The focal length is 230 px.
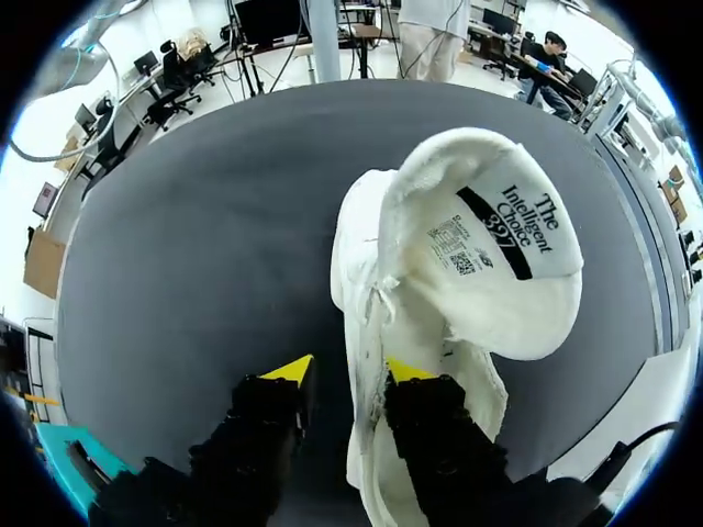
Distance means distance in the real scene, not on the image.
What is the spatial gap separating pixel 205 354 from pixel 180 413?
84 millimetres

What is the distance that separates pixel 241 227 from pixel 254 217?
1.8 centimetres

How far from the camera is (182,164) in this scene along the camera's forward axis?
11.35 inches

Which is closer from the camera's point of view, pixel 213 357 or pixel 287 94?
pixel 213 357

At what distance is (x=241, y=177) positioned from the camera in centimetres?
25.9

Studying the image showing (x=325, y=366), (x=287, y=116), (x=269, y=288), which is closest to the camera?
(x=325, y=366)

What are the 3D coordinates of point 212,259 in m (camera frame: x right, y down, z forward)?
(-0.148, -0.010, 0.220)

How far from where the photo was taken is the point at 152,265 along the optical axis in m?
0.224

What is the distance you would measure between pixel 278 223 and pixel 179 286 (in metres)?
0.138

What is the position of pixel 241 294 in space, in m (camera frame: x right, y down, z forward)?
(-0.104, 0.024, 0.205)

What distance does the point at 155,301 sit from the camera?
20.7 cm

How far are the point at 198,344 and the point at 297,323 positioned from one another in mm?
111

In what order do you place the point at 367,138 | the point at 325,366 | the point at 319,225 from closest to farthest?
the point at 325,366 < the point at 319,225 < the point at 367,138

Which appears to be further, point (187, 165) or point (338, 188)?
point (187, 165)

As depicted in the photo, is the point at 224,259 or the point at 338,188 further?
the point at 338,188

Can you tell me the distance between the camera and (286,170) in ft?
0.843

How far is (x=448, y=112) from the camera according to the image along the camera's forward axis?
0.301 meters

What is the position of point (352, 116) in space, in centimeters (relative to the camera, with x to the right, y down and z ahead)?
(0.4, -22.8, 29.4)

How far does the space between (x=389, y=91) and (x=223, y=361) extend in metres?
0.474

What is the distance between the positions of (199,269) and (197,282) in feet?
0.050

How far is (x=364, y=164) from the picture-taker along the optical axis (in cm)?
25.4

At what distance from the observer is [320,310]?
197mm

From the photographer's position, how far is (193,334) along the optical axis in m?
0.193
